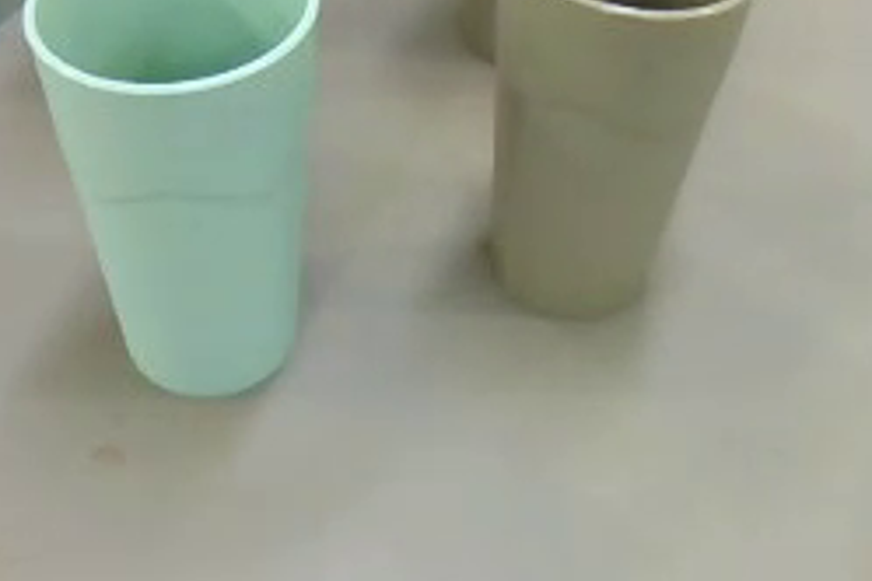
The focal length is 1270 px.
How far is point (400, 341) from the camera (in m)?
0.493
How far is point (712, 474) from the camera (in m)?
0.462
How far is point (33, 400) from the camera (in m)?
0.476
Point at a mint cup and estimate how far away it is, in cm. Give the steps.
Pixel: (176, 26)
Edge pixels: (64, 155), (306, 155)
Apparent span = 306 - 64 = 242 px
Physical span ≈ 7.5 cm
Distance from the camera = focal length · physical span / apparent span = 1270 · 7.5 / 242 = 39.4 cm
